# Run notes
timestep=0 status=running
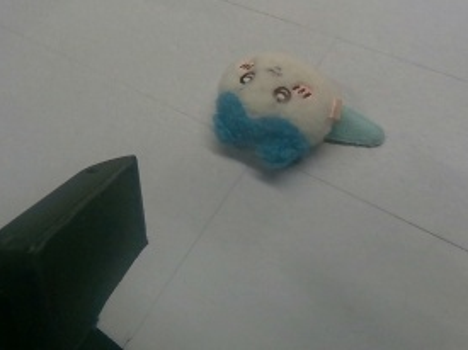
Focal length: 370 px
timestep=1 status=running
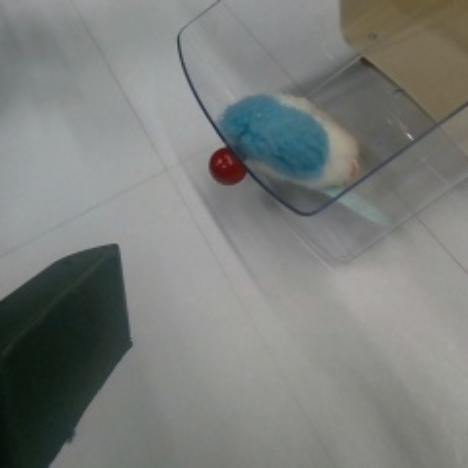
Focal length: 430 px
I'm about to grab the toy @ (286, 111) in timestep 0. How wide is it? 7.2cm.
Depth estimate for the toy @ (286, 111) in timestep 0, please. 17.3cm.
